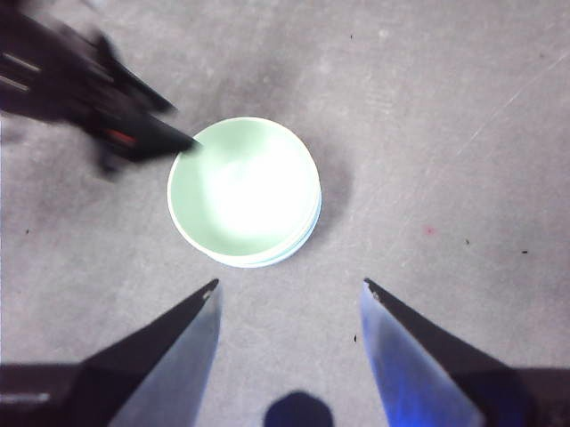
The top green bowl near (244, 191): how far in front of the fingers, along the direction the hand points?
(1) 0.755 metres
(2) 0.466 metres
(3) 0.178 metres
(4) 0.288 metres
(4) 0.288 metres
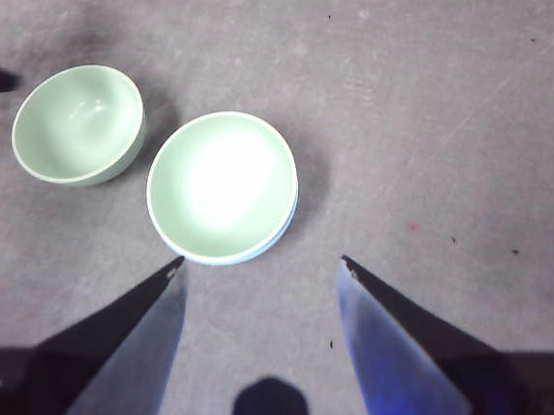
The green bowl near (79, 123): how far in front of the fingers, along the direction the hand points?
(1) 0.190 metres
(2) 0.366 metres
(2) 0.366 metres
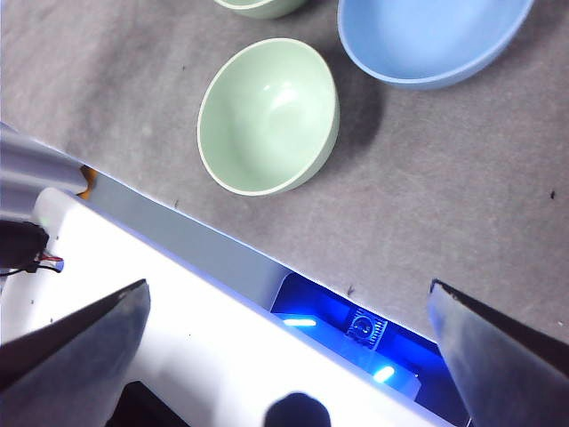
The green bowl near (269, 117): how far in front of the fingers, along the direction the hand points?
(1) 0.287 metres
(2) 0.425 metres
(1) 0.287 metres
